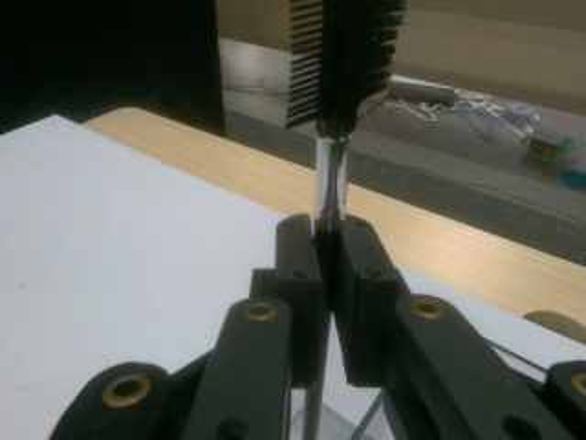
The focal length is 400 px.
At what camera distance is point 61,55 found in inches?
36.71

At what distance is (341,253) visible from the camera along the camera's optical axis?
92 mm

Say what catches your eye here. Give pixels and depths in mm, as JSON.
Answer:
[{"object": "brush", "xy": [345, 63], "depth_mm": 77}]

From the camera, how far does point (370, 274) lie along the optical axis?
0.079 m

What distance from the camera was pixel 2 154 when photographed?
0.404 m

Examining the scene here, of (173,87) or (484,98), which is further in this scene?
(484,98)

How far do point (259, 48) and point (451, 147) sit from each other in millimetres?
1629

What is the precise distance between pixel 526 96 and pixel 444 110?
0.726m

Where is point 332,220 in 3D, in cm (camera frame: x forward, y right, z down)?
(9.4, 0.9, 0.0)

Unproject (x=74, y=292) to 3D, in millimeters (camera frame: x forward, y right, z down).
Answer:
(266, -148, 49)

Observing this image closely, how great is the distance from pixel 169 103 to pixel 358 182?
0.750 metres

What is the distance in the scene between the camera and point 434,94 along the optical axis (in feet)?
6.828

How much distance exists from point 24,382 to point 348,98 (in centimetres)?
24.0

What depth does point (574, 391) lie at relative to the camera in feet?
0.180

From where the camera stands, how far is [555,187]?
151.8 centimetres

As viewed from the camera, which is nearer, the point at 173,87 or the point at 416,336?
the point at 416,336

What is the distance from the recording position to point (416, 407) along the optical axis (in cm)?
6.7

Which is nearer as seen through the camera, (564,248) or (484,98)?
(564,248)
